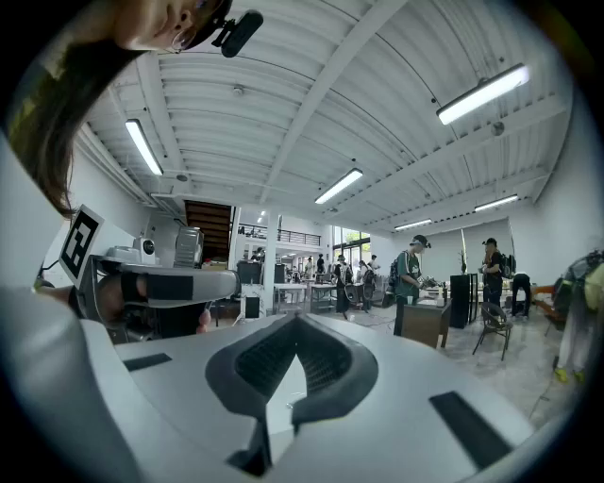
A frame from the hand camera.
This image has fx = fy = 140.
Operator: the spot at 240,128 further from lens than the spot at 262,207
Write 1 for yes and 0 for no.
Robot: 0
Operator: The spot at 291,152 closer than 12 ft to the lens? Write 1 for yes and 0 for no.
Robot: 1
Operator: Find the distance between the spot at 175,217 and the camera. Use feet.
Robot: approximately 12.3 ft
